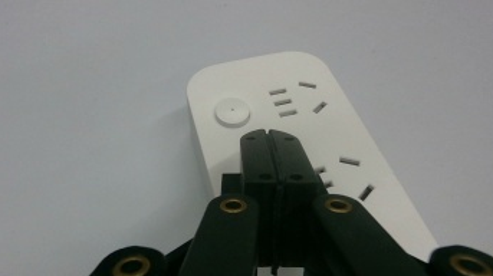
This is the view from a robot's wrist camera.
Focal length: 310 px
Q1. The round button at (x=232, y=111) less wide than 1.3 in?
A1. yes

